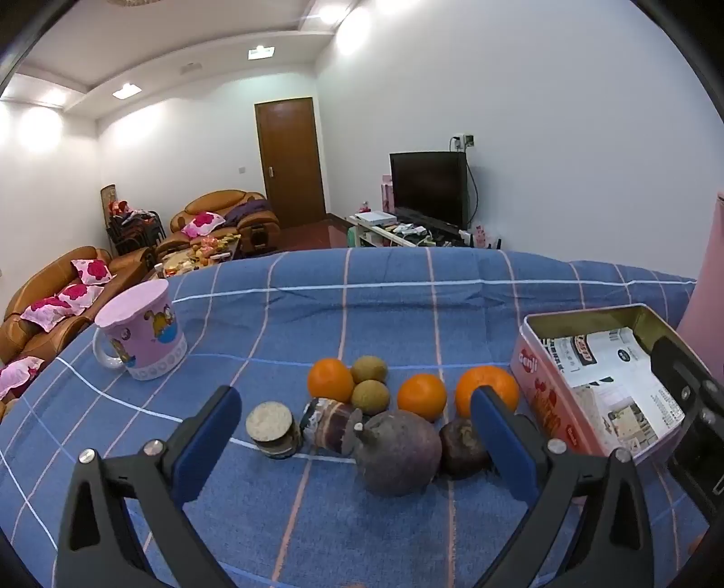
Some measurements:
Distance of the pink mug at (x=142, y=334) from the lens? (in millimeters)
217 millimetres

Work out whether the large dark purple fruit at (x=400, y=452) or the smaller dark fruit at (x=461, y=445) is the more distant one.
the smaller dark fruit

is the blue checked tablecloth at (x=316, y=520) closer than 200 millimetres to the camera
yes

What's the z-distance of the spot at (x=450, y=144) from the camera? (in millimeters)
1383 millimetres

